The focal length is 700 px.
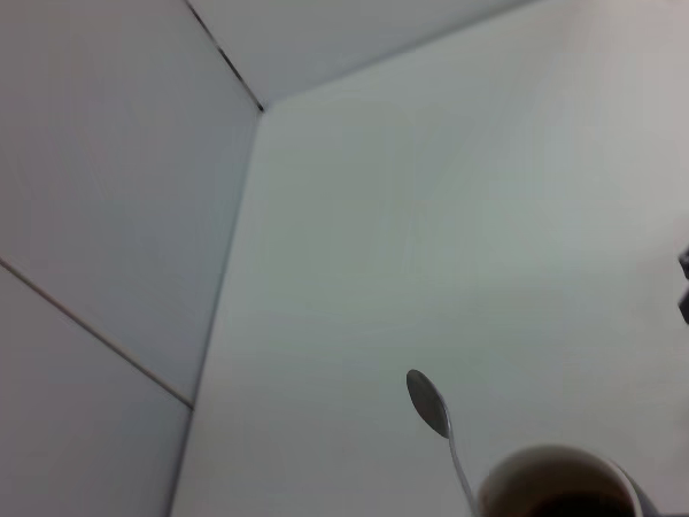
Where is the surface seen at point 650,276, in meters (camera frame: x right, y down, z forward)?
(0.203, 0.012, 0.473)

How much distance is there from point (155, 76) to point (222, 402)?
306 millimetres

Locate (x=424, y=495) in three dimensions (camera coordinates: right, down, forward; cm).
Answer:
(5.1, 15.2, 45.1)

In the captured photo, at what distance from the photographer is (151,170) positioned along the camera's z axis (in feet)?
1.995

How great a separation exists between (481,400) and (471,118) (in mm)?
291

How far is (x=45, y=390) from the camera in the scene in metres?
0.453

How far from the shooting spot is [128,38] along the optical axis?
0.625 m

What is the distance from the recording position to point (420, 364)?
51.3 cm

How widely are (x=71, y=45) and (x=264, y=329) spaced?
0.911 ft

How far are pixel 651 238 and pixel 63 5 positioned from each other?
0.476 m

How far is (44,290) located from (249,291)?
0.702 ft

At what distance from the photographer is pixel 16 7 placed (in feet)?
1.660

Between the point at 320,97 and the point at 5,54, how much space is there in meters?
0.381

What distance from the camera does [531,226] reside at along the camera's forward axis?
54.4 cm

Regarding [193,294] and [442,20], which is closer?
[193,294]

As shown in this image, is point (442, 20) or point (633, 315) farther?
point (442, 20)

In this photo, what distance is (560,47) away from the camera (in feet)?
2.150

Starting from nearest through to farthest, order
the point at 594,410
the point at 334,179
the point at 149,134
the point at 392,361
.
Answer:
the point at 594,410 → the point at 392,361 → the point at 149,134 → the point at 334,179

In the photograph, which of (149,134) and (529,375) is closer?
(529,375)

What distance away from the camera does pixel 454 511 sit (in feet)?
1.431

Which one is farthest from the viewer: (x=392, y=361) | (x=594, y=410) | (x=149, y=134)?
(x=149, y=134)

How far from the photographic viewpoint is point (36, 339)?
1.492 ft

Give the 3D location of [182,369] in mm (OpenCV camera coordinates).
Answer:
(-136, 93, 586)
